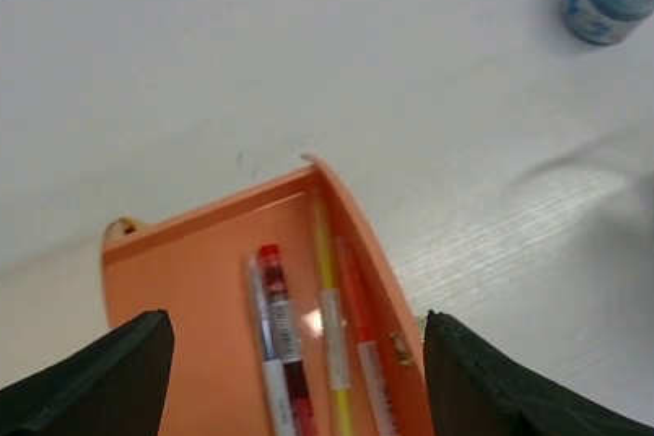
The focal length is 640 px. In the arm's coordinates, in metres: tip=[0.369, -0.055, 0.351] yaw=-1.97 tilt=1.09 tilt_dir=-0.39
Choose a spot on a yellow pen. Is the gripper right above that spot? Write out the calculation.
Yellow pen: pixel (337, 361)
Spot straight below the gripper: (311, 358)
Error right in the picture ≈ 0.012 m
Error up in the picture ≈ -0.001 m
Picture right, in the arm's axes = (cos(yaw), sin(yaw)) = (cos(-1.97), sin(-1.97)) = (-0.389, -0.921)
Picture up, in the arm's axes = (-sin(yaw), cos(yaw)) = (0.921, -0.389)
Move = error right × picture right + error up × picture up = 0.012 × (-0.389, -0.921) + (-0.001) × (0.921, -0.389) = (-0.006, -0.011) m
New position = tip + move = (0.369, -0.055) + (-0.006, -0.011) = (0.363, -0.066) m
Distance to move = √((-0.006)² + (-0.011)²) = 0.013 m
Lined up (within 0.02 m)? 0.013 < 0.02, so yes
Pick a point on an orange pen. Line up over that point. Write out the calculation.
Orange pen: pixel (355, 296)
Spot straight below the gripper: (311, 358)
Error right in the picture ≈ 0.021 m
Error up in the picture ≈ 0.030 m
Picture right, in the arm's axes = (cos(yaw), sin(yaw)) = (cos(-1.97), sin(-1.97)) = (-0.389, -0.921)
Picture up, in the arm's axes = (-sin(yaw), cos(yaw)) = (0.921, -0.389)
Move = error right × picture right + error up × picture up = 0.021 × (-0.389, -0.921) + 0.030 × (0.921, -0.389) = (0.019, -0.031) m
New position = tip + move = (0.369, -0.055) + (0.019, -0.031) = (0.388, -0.086) m
Distance to move = √(0.019² + (-0.031)²) = 0.036 m
Lined up already (within 0.02 m)? 0.036 ≥ 0.02, so no
